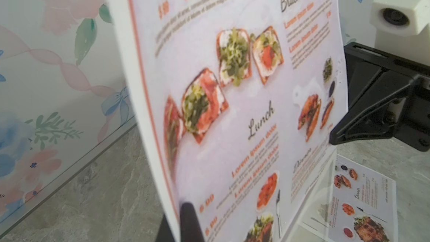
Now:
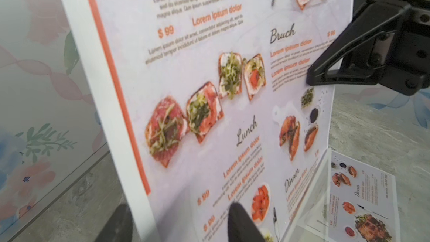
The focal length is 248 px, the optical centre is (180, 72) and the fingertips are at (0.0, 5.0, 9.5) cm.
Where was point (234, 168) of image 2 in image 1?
[244, 164]
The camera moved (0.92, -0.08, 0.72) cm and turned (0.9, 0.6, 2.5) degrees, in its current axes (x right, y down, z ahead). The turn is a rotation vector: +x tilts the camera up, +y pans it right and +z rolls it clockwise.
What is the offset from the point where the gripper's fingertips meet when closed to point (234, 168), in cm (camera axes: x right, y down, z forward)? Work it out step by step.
Same point in image 1: (244, 164)
Lens distortion: small
Without the rotation = (244, 164) rotated by (-0.9, -0.6, -2.5) degrees = (246, 165)
Parallax in x = 246 − 234 = 12 px
Pixels from centre = 246 − 180 = 66 px
Depth = (focal length × move right − pixels from centre × move ahead) / parallax = (248 × 0.92 − 66 × 0.72) / 12 = (228.16 − 47.52) / 12 = 180.64 / 12 = 15.1 cm
Right of the camera ≈ 3.2 cm
Down from the camera ≈ 5.4 cm
Offset = (right, down, depth) − fingertips = (3.2, 5.4, 15.1) − (0.0, 5.0, 9.5) = (3.2, 0.4, 5.6) cm
Would the fingertips close on that exact spot? no
